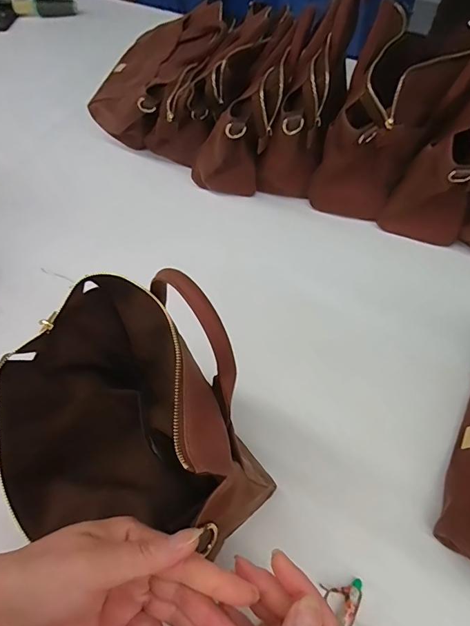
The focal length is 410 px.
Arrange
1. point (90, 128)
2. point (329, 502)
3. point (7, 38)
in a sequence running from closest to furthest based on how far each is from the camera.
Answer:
point (329, 502) → point (90, 128) → point (7, 38)

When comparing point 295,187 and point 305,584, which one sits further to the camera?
point 295,187

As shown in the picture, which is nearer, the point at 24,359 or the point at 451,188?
the point at 24,359

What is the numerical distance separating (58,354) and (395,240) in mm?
562

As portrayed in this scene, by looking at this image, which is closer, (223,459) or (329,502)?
(223,459)

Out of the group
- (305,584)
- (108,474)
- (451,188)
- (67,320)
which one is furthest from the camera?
(451,188)

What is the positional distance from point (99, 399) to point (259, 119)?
45.7 centimetres

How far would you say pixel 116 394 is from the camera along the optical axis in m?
0.387

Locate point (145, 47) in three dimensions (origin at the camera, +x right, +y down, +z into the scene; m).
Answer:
(-0.179, -0.524, 0.854)

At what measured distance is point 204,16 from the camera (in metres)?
0.814

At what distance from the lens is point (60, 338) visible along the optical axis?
382 millimetres

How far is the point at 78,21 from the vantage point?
1312mm

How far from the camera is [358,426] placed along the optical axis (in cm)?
51.0

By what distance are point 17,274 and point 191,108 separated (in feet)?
1.252

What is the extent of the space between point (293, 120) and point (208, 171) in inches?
7.09

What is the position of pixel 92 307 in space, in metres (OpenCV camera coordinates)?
(-0.143, -0.005, 0.406)

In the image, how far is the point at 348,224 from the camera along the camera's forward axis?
71.3 cm

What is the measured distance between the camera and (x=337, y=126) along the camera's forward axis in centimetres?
59.6

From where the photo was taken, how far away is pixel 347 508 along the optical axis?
0.450m

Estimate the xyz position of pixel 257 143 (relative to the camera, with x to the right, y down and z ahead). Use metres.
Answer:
(0.033, -0.254, 0.644)

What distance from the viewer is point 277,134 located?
25.06 inches

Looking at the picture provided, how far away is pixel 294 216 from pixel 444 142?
0.844ft

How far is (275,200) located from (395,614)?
61.4 centimetres
